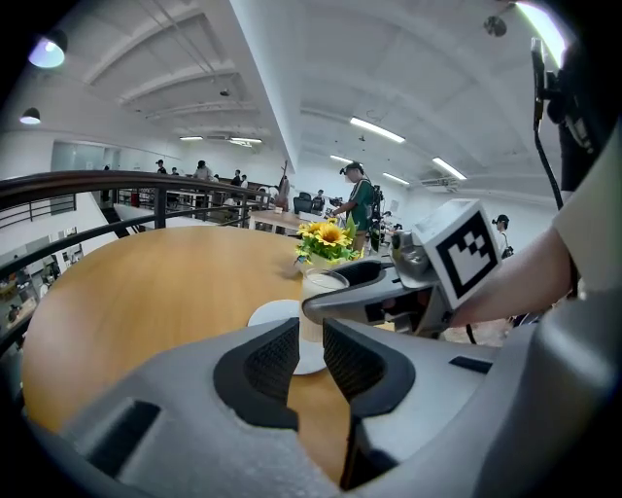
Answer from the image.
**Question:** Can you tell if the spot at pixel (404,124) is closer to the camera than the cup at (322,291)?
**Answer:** no

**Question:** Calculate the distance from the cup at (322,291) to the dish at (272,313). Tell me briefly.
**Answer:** Approximately 14.8cm.

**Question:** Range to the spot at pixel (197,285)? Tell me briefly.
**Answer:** 26.9cm or so.

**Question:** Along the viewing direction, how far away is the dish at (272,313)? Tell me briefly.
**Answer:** About 25.1cm.

